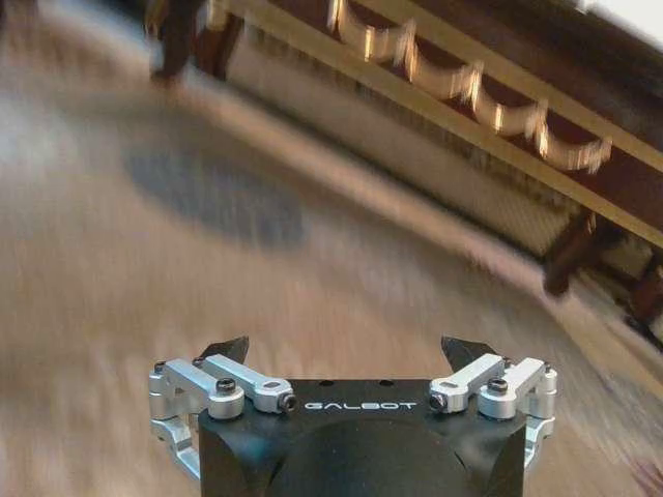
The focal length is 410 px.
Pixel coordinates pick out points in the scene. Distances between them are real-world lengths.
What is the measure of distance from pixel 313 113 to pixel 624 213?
4.217 feet

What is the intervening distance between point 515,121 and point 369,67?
0.268 meters

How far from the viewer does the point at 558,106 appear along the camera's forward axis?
26.53 inches

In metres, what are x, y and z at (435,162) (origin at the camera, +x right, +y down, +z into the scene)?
(0.477, -0.389, 1.771)

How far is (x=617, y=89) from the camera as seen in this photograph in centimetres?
65.4

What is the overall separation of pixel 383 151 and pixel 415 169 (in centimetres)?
16.2

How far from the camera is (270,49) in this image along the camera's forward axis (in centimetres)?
166.4

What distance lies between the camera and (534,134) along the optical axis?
69.8 centimetres

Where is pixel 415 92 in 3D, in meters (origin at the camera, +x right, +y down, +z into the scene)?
(0.155, -0.273, 0.698)

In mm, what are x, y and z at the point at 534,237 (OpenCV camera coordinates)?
(941, -61, 1830)

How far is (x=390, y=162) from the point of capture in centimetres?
177.7

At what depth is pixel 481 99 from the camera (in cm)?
69.0

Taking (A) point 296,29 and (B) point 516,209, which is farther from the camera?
(B) point 516,209

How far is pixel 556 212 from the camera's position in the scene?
1769 millimetres

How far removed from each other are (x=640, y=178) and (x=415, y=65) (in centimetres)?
44.7

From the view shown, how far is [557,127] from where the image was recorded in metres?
0.690

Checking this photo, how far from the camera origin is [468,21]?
639 mm

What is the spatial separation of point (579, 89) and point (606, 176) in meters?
0.165

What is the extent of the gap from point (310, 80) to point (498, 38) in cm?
116.1

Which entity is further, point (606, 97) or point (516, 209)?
point (516, 209)
